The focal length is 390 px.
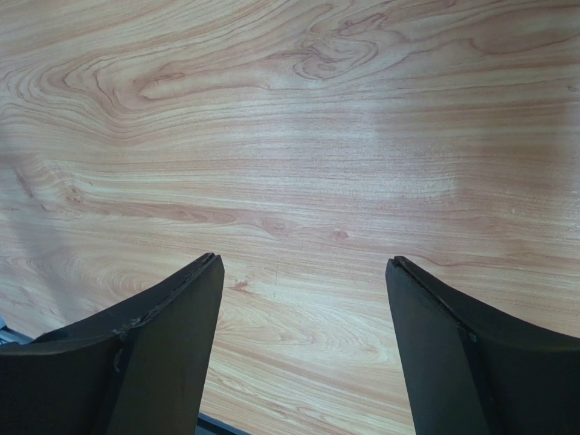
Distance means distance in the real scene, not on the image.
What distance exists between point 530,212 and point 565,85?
5.7 centimetres

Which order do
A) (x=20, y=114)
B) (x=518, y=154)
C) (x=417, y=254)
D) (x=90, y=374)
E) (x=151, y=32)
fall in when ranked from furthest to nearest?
(x=20, y=114), (x=151, y=32), (x=417, y=254), (x=518, y=154), (x=90, y=374)

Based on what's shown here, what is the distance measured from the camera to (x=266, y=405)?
0.376m

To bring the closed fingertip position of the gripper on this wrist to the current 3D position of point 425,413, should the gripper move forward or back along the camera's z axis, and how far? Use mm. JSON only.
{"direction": "back", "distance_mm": 50}

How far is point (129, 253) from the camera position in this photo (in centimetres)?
37.7

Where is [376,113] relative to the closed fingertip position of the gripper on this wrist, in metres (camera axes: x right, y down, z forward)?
(0.039, -0.068, 0.043)

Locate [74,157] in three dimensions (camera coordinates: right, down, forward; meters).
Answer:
(-0.191, -0.053, 0.351)

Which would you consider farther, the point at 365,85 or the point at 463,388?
the point at 365,85

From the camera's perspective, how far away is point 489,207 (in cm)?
18.5

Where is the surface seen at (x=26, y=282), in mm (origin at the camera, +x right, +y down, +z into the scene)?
(-371, 92, 559)

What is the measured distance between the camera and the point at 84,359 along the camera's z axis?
0.061 metres

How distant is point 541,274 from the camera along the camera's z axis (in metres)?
0.186

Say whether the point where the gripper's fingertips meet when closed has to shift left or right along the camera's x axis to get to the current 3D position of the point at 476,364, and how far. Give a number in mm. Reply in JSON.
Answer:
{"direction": "right", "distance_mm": 29}

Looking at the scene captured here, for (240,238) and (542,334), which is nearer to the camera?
(542,334)

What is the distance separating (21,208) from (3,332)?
442mm

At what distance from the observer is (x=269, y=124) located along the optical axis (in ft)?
0.749

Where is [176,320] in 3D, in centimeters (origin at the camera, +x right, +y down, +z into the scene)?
(-2.9, 2.7, 10.1)

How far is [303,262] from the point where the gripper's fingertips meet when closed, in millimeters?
116

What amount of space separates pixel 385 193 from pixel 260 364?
215 mm

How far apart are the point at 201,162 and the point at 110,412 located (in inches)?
8.58

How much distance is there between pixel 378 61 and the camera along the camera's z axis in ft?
0.594

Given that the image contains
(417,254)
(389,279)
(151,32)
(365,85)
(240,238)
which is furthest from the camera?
(240,238)

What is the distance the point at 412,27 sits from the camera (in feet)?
0.548

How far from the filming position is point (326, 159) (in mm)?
219

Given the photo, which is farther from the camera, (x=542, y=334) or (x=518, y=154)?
(x=518, y=154)

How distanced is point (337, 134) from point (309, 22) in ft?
0.187

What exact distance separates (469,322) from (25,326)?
764mm
